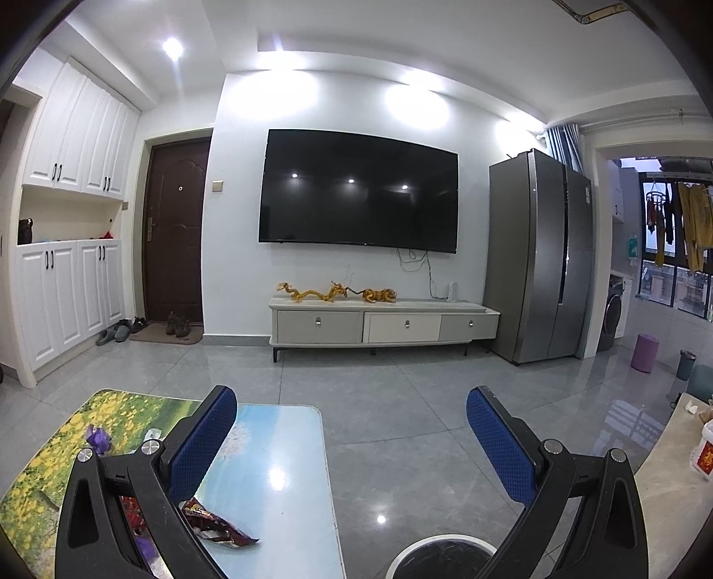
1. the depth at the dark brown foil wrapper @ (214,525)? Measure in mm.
Roughly 221 millimeters.
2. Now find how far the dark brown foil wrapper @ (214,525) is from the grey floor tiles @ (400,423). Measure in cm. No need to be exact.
I get 115 centimeters.
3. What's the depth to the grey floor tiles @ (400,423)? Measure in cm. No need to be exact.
Looks like 125 centimeters.
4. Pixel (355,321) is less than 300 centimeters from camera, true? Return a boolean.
true
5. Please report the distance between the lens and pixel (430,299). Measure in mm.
Roughly 2286 millimeters.
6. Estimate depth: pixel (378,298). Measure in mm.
Around 2066 millimeters.
